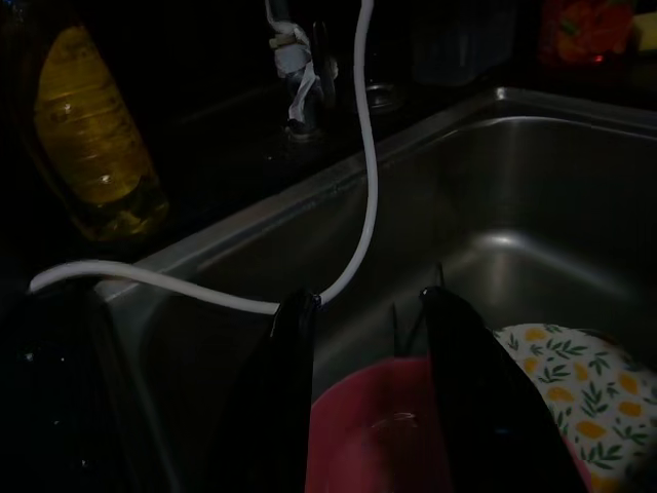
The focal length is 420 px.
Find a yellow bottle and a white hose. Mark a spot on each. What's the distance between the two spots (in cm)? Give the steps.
Yellow bottle: at (87, 148), depth: about 33.9 cm
White hose: at (85, 267), depth: about 33.3 cm
Offset across the image: about 9.7 cm
Depth offset = 33.9 - 33.3 = 0.6 cm
Total distance = sqrt(offset across the image^2 + depth offset^2) = sqrt(9.7^2 + 0.6^2) = 9.7 cm
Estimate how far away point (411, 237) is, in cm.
52.4
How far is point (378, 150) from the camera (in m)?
0.46
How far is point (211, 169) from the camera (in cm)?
44.3
